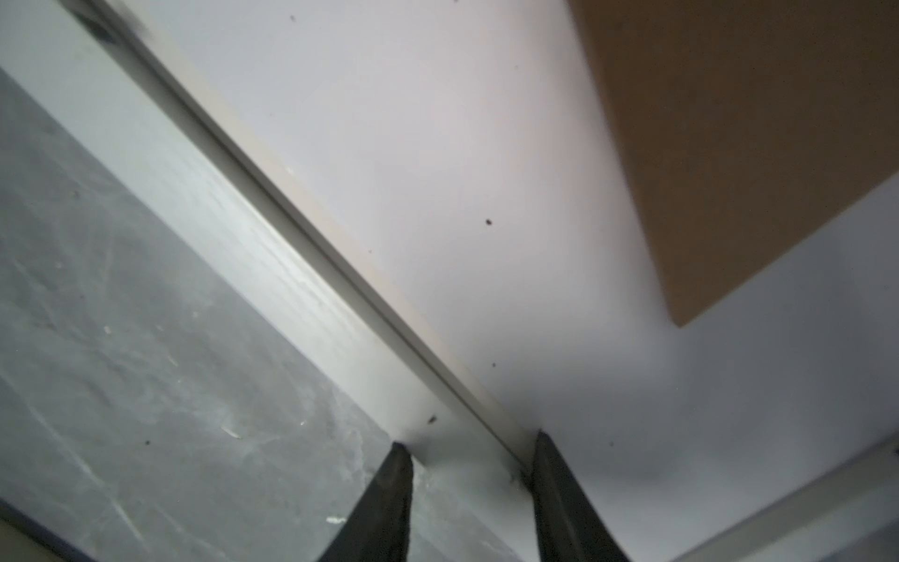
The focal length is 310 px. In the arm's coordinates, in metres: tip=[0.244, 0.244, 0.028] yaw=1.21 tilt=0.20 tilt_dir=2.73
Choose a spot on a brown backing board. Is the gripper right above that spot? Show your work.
Brown backing board: pixel (750, 94)
Going straight down, the gripper lands at: (466, 451)
Gap right in the image: about 0.066 m
Gap up in the image: about 0.091 m
Image right, in the arm's axes = (cos(yaw), sin(yaw)) = (cos(1.21), sin(1.21)) = (0.353, 0.936)
Image up, in the arm's axes = (-sin(yaw), cos(yaw)) = (-0.936, 0.353)
Move = gap right * image right + gap up * image up = 0.066 * (0.353, 0.936) + 0.091 * (-0.936, 0.353) = (-0.062, 0.094) m
Goal = tip + move = (0.244, 0.244) + (-0.062, 0.094) = (0.182, 0.338) m
Length of the move = sqrt((-0.062)^2 + 0.094^2) = 0.113 m
Lined up (within 0.02 m)? 0.113 >= 0.02, so no
